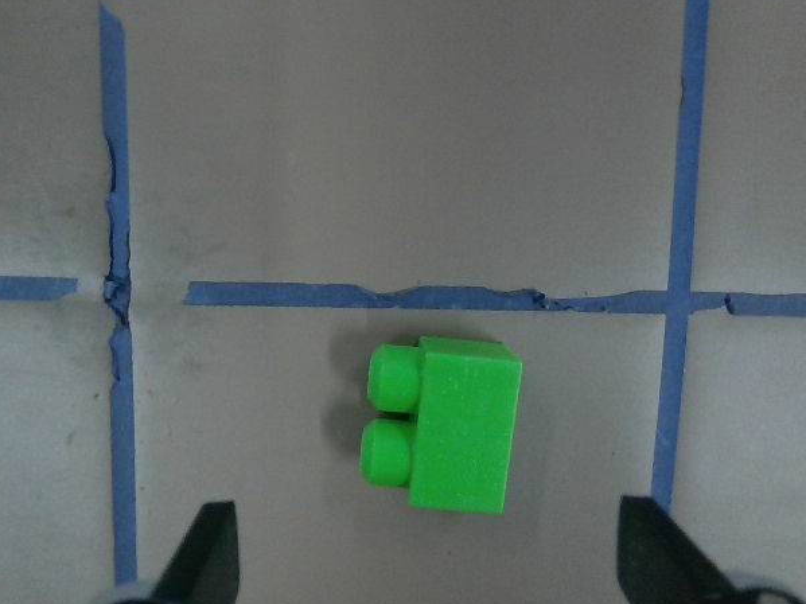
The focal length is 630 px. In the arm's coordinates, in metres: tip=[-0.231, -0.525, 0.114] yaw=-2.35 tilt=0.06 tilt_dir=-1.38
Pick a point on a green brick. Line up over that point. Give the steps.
Green brick: at (454, 388)
Where the gripper would land: (401, 417)
Gap right in the image ~ 0.021 m
Gap up in the image ~ 0.013 m
Image right, in the arm's axes = (cos(yaw), sin(yaw)) = (cos(-2.35), sin(-2.35)) = (-0.703, -0.711)
Image up, in the arm's axes = (-sin(yaw), cos(yaw)) = (0.711, -0.703)
Move = gap right * image right + gap up * image up = 0.021 * (-0.703, -0.711) + 0.013 * (0.711, -0.703) = (-0.006, -0.024) m
Goal = tip + move = (-0.231, -0.525) + (-0.006, -0.024) = (-0.237, -0.549) m
Distance to move = sqrt((-0.006)**2 + (-0.024)**2) = 0.025 m
Lined up before moving (within 0.02 m)? 0.025 >= 0.02, so no
